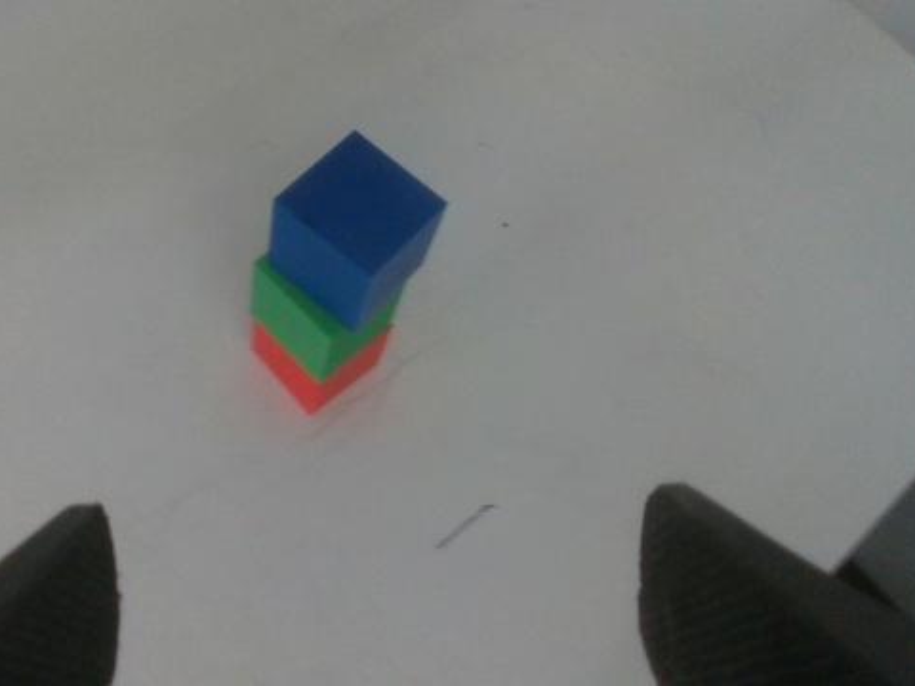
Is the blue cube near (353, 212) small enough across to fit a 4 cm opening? no
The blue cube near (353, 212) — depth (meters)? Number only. 0.346
